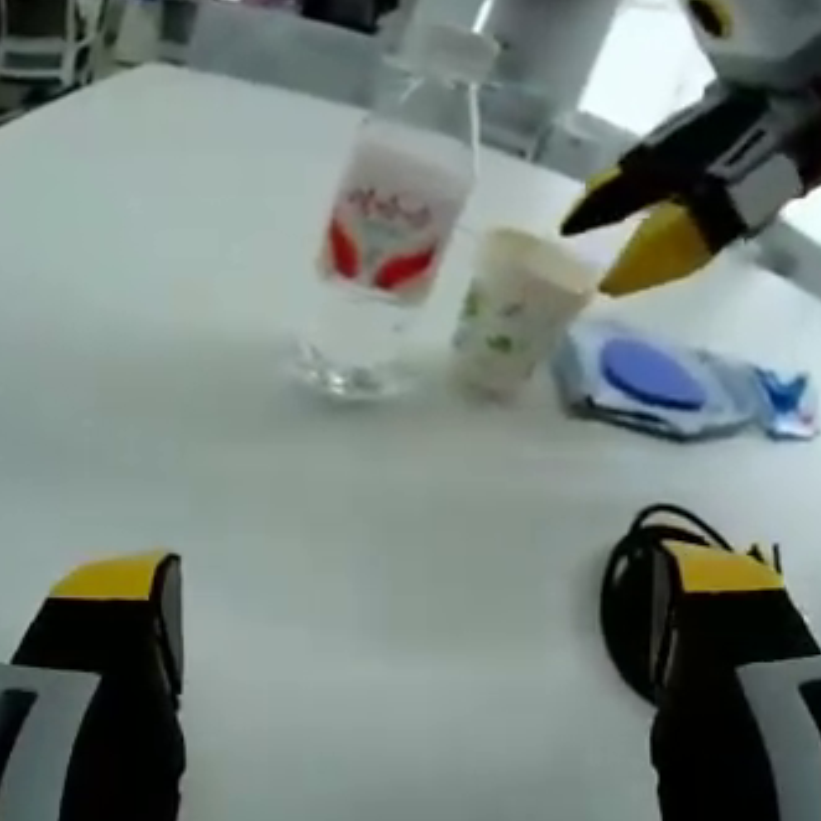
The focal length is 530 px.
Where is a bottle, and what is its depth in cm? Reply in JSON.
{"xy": [405, 187], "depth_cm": 20.0}
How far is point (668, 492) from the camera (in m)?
0.28
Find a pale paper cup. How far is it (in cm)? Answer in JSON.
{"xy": [532, 286], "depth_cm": 25.9}
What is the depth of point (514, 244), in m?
0.30
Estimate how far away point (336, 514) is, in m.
0.20
